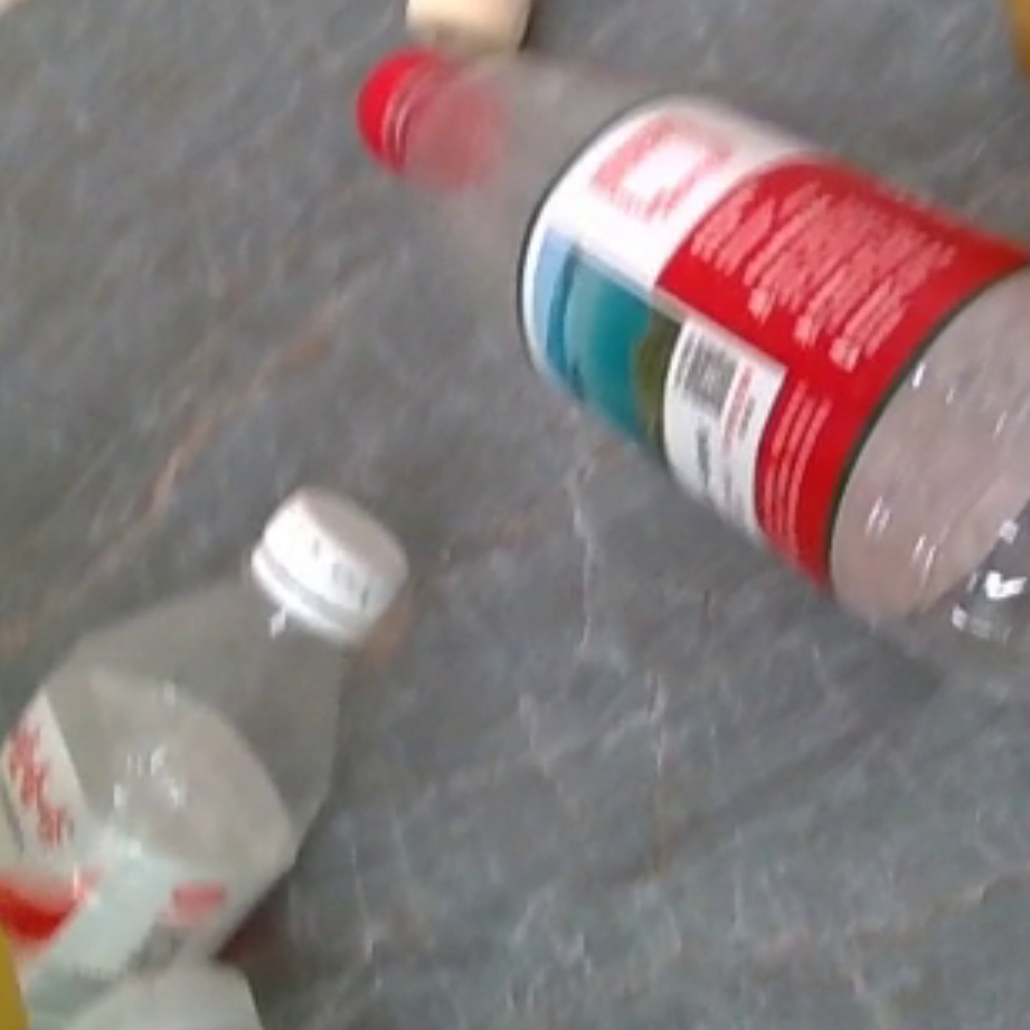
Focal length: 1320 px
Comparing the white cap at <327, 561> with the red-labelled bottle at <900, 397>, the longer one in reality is the red-labelled bottle.
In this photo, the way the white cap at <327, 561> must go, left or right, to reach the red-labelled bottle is right.
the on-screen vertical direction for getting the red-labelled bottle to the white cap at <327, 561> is down
